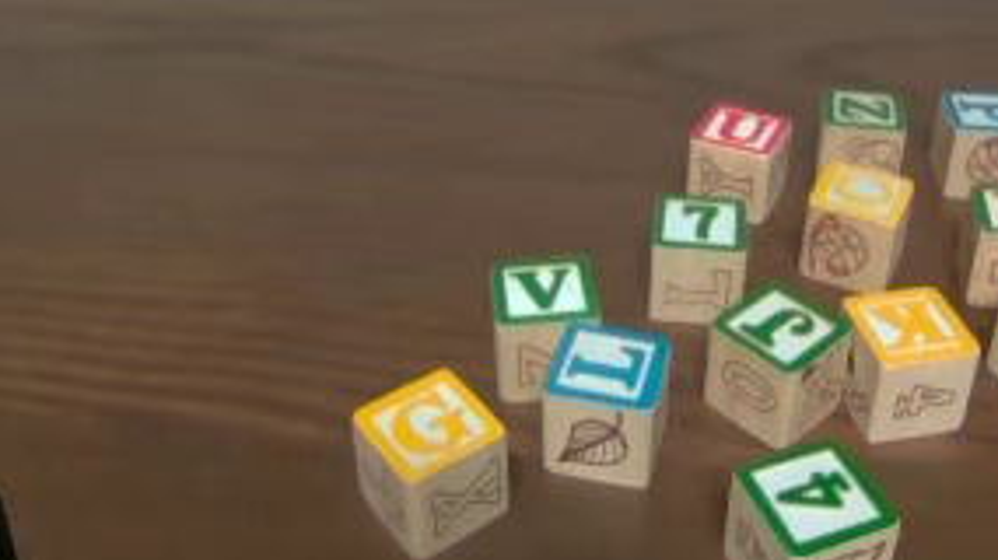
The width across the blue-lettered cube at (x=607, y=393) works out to 31 millimeters.
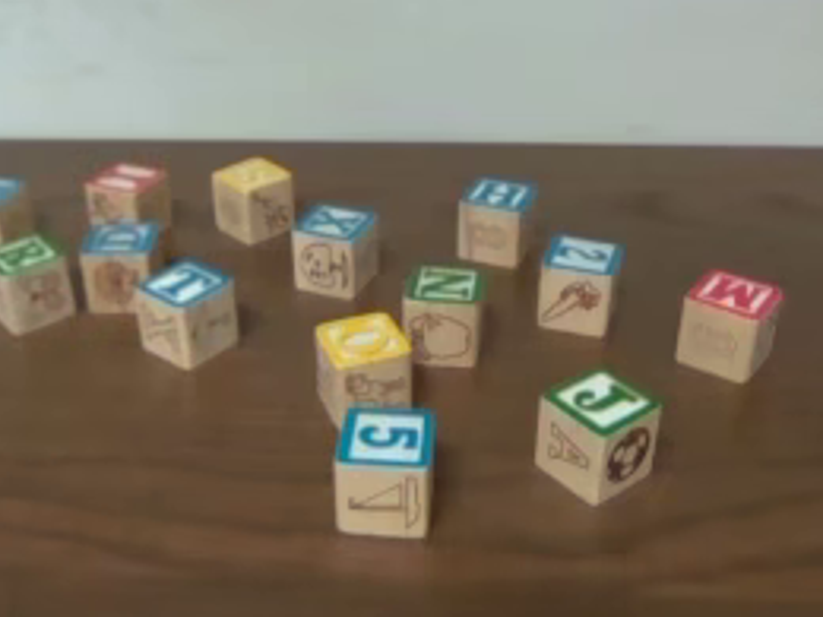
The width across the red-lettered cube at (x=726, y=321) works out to 34 millimeters.
